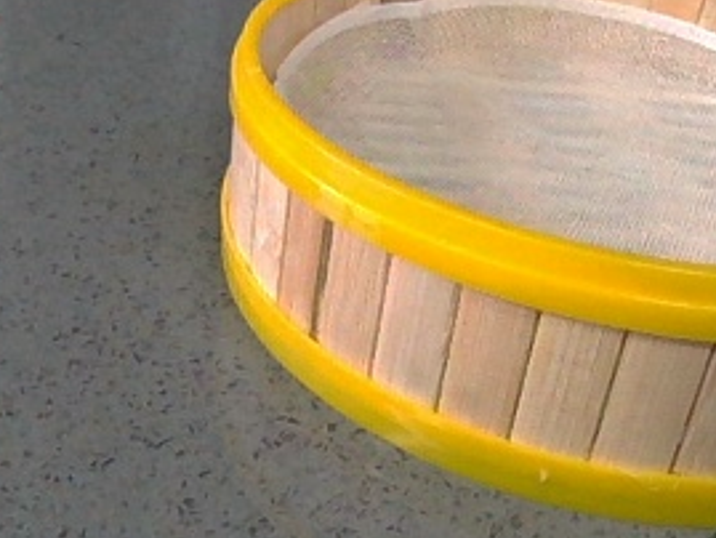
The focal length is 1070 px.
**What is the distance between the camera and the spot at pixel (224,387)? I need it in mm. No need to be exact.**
About 276 mm from the camera.

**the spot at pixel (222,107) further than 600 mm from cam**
no

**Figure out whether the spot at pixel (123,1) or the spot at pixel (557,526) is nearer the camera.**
The spot at pixel (557,526) is in front.

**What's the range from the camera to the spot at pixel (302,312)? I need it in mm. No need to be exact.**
Maybe 272 mm.

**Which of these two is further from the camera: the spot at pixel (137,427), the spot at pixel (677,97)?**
Farther: the spot at pixel (677,97)

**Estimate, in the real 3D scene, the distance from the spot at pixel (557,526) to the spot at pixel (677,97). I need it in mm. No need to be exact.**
approx 199 mm

